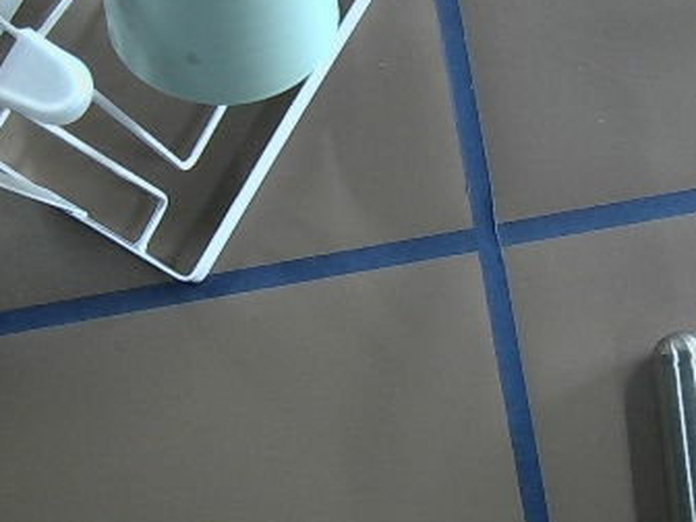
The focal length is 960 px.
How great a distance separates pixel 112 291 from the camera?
1.359ft

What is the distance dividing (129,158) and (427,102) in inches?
4.94

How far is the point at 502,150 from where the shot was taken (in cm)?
39.9

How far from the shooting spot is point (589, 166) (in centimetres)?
39.3

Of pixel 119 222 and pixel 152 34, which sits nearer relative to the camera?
pixel 152 34

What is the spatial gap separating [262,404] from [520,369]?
10.8cm

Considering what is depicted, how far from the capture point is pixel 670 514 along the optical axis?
36.8 cm

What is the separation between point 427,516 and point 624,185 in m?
0.159

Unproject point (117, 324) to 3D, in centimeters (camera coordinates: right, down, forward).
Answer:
(-9.5, 2.7, 41.3)

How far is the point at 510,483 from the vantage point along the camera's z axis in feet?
1.260

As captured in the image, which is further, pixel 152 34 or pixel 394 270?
pixel 394 270

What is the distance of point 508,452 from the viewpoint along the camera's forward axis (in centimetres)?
38.6

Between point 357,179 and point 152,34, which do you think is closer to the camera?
point 152,34

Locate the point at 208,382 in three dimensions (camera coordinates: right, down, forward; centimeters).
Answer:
(-5.7, 5.0, 40.5)

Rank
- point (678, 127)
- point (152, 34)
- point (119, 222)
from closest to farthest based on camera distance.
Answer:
point (152, 34) → point (678, 127) → point (119, 222)

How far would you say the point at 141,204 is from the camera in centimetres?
41.5

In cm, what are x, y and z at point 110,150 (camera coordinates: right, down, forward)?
(-9.7, -4.5, 41.8)

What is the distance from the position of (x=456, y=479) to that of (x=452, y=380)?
41mm

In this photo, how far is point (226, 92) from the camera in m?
0.314

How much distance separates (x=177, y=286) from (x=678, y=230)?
8.19 inches

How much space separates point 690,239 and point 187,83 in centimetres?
20.7

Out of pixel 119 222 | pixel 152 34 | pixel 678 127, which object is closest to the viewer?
pixel 152 34

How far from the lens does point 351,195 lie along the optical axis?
0.405 m
